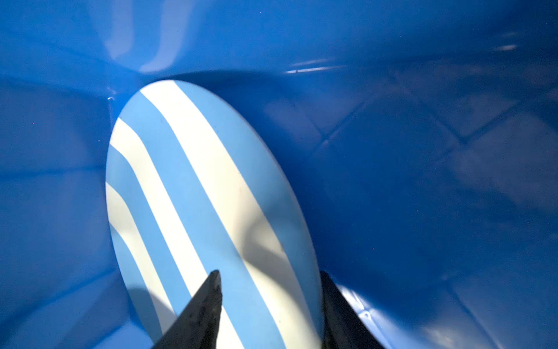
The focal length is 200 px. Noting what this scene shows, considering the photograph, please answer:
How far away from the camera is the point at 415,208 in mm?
81

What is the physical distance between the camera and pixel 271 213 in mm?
86

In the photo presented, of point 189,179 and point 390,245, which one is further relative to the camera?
point 189,179

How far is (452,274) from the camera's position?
0.078 m

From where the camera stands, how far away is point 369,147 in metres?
0.085

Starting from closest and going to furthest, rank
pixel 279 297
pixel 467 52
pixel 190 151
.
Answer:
pixel 467 52 < pixel 279 297 < pixel 190 151

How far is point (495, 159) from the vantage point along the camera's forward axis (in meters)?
0.068

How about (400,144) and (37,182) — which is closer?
(400,144)

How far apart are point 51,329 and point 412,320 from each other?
25.8 centimetres

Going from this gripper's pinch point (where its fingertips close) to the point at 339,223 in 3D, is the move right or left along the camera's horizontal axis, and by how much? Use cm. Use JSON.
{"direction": "right", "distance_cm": 3.5}

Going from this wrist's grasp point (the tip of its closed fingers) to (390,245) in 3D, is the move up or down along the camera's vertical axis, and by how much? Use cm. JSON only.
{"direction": "up", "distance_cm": 1.9}

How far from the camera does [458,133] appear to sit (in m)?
0.072

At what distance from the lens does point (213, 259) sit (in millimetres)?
116

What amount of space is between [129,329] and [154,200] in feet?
0.496

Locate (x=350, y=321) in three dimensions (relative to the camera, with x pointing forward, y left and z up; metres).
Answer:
(0.063, -0.026, -0.046)

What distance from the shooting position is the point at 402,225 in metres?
0.084

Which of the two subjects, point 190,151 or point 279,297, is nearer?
point 279,297

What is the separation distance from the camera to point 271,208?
86 millimetres

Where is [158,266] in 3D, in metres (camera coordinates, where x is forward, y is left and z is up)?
(0.150, 0.084, -0.069)

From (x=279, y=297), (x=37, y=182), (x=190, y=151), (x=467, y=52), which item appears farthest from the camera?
(x=37, y=182)

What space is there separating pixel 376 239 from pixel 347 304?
0.032m

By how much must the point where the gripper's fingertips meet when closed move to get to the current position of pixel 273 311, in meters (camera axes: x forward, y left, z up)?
(0.000, -0.003, -0.014)

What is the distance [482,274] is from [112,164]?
22.8 centimetres

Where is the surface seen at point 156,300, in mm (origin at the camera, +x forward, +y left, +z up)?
(159, 91, -99)

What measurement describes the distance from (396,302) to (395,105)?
8.1 centimetres

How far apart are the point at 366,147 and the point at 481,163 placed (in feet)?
0.124

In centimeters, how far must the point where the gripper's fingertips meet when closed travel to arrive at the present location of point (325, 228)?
3.8
